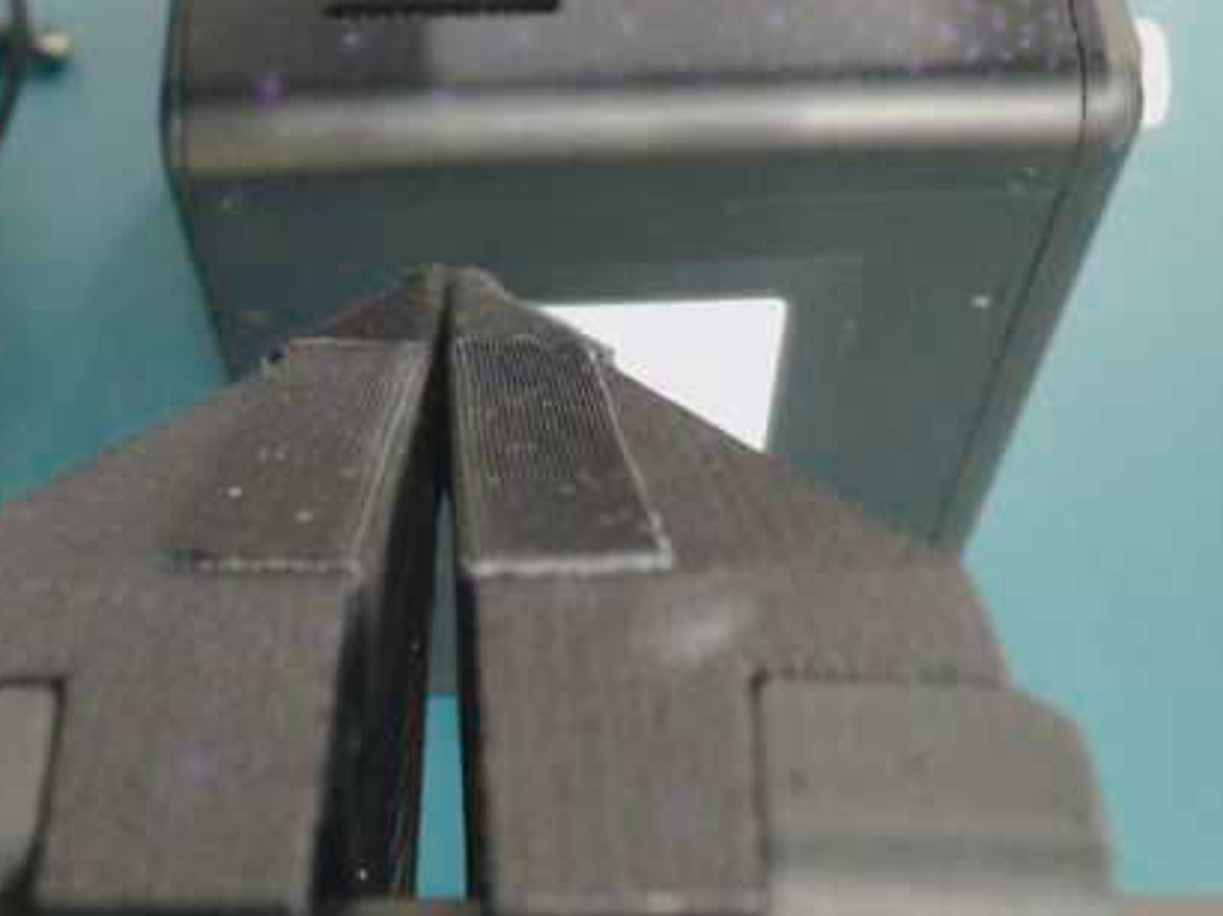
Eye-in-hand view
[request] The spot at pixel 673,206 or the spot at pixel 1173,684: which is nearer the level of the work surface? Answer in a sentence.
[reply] It's the spot at pixel 1173,684.
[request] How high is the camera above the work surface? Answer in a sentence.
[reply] It's 38.6 cm up.
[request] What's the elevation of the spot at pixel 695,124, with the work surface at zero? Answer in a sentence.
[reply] It's 19.6 cm up.
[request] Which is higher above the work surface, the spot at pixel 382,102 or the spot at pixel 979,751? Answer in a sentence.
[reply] It's the spot at pixel 979,751.
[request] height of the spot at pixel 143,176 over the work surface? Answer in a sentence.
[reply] It's 0.0 cm up.
